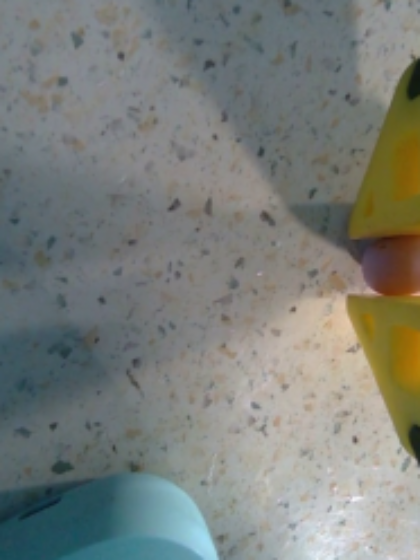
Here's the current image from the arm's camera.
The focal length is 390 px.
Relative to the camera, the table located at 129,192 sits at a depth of 8.3 cm.
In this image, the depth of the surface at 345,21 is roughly 8.8 cm.
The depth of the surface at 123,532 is 7.0 cm.
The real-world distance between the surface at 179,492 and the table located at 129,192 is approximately 6.8 cm.
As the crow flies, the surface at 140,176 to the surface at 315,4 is 5.6 cm.
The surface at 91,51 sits 7.7 cm from the camera.
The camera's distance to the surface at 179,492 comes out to 8.9 cm.
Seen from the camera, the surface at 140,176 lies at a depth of 8.3 cm.
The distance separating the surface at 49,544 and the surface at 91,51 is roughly 9.3 cm.
